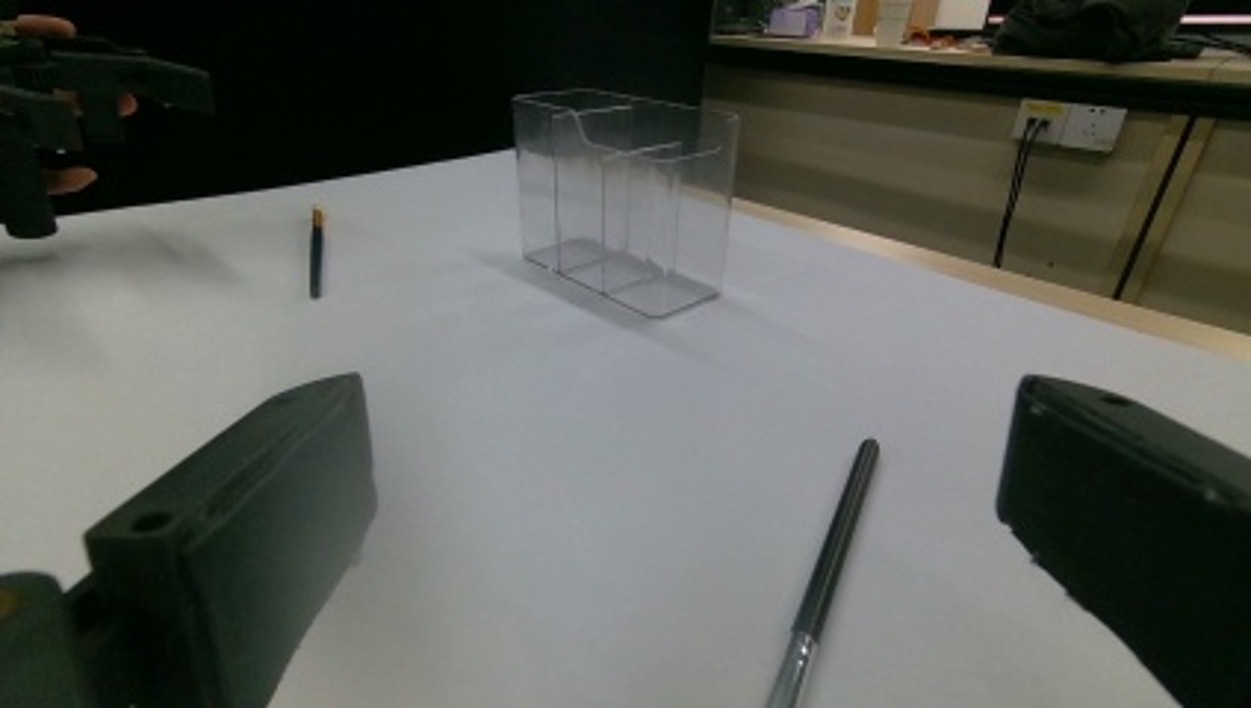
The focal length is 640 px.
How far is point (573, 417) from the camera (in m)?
0.262
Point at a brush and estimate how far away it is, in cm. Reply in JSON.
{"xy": [827, 570], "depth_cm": 18.8}
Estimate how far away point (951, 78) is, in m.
1.273
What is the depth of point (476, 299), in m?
0.363
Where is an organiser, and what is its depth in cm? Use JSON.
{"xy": [629, 199], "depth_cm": 32.3}
